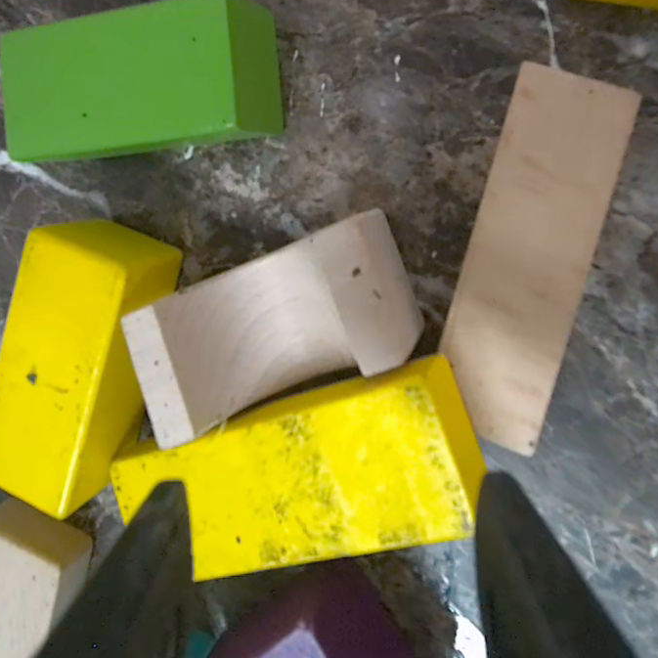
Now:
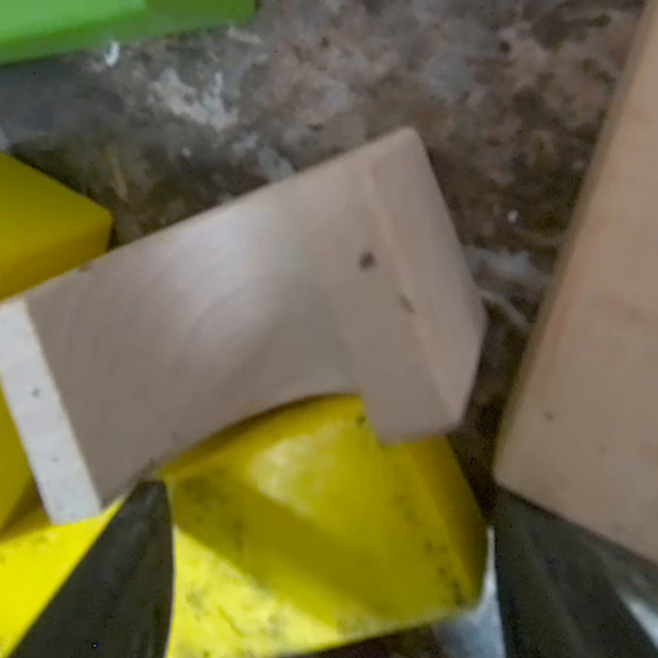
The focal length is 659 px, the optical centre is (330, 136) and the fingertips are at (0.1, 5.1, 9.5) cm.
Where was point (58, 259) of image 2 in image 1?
[157, 282]
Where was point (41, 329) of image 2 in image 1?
[162, 322]
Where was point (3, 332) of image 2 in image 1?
[137, 326]
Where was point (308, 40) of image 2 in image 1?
[314, 147]
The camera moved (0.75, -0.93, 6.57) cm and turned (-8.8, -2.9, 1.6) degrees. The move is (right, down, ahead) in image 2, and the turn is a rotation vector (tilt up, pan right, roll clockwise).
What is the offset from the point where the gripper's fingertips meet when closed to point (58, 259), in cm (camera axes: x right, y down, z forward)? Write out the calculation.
Same point in image 1: (157, 282)
Lens distortion: small
Corrected for the turn = (157, 282) rotated by (8.8, 2.9, -1.6) degrees = (198, 182)
Disparity in x = 198 - 58 = 140 px
Pixels from centre = 198 - 330 = -132 px
Depth = (focal length × move right - pixels from centre × move ahead) / disparity = (659 × 0.75 - (-132) × 6.57) / 140 = (494.25 - (-867.24)) / 140 = 1361.49 / 140 = 9.7 cm
Right of the camera = (x - centre x) × depth / focal length = (58 - 330) × 9.7 / 659 = -4.0 cm
Down from the camera = (y - centre y) × depth / focal length = (259 - 136) × 9.7 / 659 = 1.8 cm
Offset = (right, down, depth) - fingertips = (-4.0, 1.8, 9.7) - (0.1, 5.1, 9.5) = (-4.1, -3.3, 0.2) cm
Would the fingertips close on that exact spot? no
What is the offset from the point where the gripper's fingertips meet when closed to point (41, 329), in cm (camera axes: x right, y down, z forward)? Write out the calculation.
Same point in image 1: (162, 322)
Lens distortion: small
Corrected for the turn = (162, 322) rotated by (8.8, 2.9, -1.6) degrees = (205, 219)
Disparity in x = 205 - 41 = 164 px
Pixels from centre = 205 - 330 = -125 px
Depth = (focal length × move right - pixels from centre × move ahead) / disparity = (659 × 0.75 - (-125) × 6.57) / 164 = (494.25 - (-821.25)) / 164 = 1315.5 / 164 = 8.0 cm
Right of the camera ≈ -3.5 cm
Down from the camera ≈ 2.2 cm
Offset = (right, down, depth) - fingertips = (-3.5, 2.2, 8.0) - (0.1, 5.1, 9.5) = (-3.6, -2.9, -1.5) cm
Would the fingertips close on that exact spot? no
